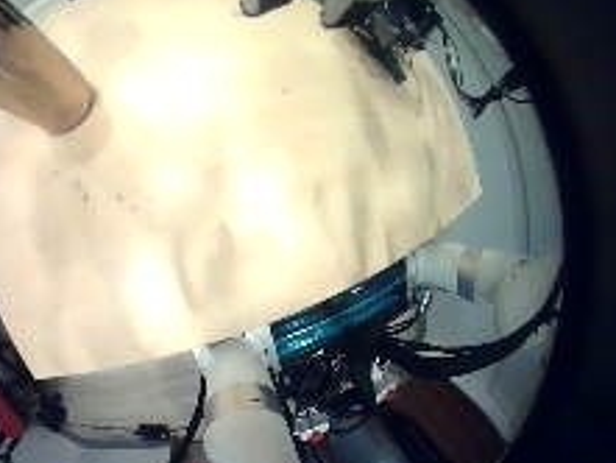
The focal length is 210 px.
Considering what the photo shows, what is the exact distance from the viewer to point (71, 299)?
0.510 feet

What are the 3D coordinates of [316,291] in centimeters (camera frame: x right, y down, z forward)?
(1.6, 9.0, 33.9)

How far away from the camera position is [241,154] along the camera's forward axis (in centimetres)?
27.2

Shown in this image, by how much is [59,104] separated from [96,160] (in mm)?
95

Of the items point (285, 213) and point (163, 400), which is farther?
point (163, 400)

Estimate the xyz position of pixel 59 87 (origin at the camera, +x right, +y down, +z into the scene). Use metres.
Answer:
(-0.233, -0.187, 0.091)

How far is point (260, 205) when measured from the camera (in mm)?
288

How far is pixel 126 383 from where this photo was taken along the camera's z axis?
28.51 inches

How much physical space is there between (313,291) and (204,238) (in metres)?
0.18

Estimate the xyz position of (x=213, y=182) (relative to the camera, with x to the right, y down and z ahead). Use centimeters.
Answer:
(-11.7, -6.7, 25.6)

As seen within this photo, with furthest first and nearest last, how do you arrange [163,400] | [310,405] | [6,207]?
[163,400], [310,405], [6,207]

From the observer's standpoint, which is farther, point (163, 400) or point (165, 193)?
point (163, 400)

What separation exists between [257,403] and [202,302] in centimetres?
15.3

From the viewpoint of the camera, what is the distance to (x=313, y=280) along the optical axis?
0.33 metres

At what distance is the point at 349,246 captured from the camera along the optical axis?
0.36 m

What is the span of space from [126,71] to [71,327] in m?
0.44

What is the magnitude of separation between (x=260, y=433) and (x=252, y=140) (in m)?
0.34

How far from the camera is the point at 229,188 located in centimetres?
26.7

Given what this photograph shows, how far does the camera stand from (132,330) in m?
0.21

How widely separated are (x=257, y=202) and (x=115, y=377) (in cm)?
141.0

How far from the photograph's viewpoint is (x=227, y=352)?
27.5 cm

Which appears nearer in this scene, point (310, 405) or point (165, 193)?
point (165, 193)

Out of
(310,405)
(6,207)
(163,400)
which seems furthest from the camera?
(163,400)
